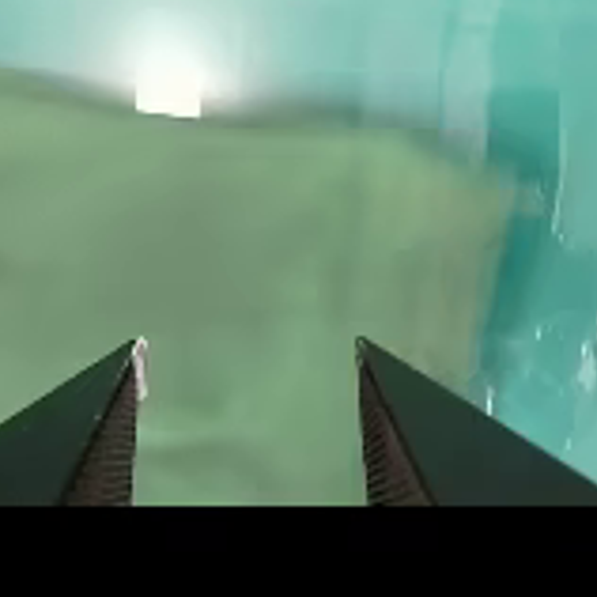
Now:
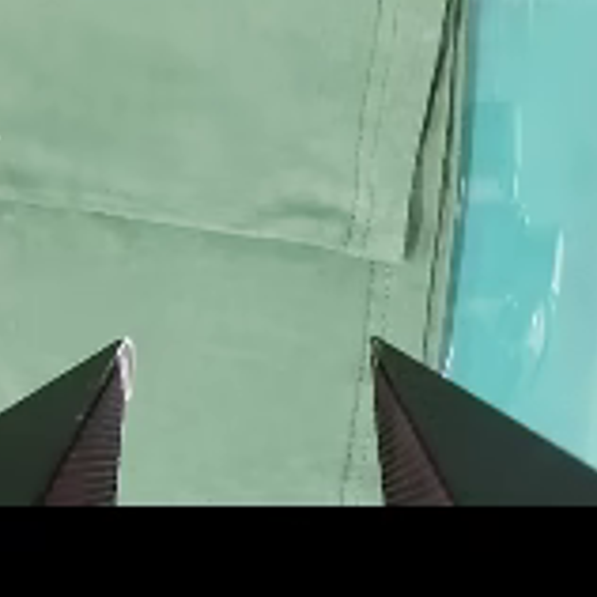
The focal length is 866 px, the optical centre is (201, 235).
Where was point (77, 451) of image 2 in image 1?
on the gripper
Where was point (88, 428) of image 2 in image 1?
on the gripper
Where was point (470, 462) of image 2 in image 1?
on the gripper
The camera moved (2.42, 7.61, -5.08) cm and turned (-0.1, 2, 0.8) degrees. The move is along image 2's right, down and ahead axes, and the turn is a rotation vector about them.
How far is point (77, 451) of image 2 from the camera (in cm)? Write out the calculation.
Same point in image 1: it moves with the camera, so can't triangulate
Estimated depth ≈ 13.3 cm
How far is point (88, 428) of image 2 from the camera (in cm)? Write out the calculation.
Same point in image 1: it moves with the camera, so can't triangulate
Estimated depth ≈ 13.7 cm
